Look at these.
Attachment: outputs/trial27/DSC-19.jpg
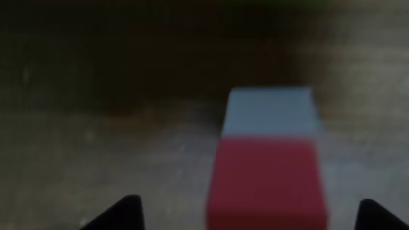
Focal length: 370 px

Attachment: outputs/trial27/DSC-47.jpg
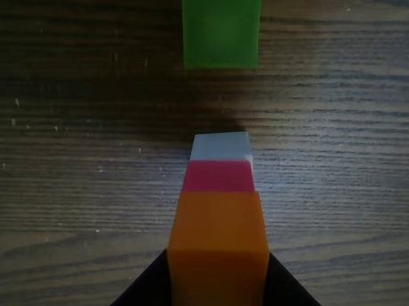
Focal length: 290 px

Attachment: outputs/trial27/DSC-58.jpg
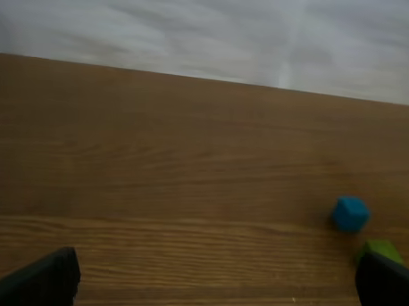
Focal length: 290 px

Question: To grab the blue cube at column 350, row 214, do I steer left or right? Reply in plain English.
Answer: Pretty sure it's right.

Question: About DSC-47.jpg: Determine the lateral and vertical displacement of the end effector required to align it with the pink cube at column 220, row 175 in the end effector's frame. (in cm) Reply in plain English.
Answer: Jog 0.1cm to the right and 2.3cm up.

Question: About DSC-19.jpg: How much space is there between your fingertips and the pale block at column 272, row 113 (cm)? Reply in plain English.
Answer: 3.1cm in a straight line.

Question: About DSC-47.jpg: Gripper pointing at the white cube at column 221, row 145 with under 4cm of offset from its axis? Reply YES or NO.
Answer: YES.

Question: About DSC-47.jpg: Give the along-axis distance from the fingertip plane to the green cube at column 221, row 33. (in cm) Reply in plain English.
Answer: That'd be 3.6cm.

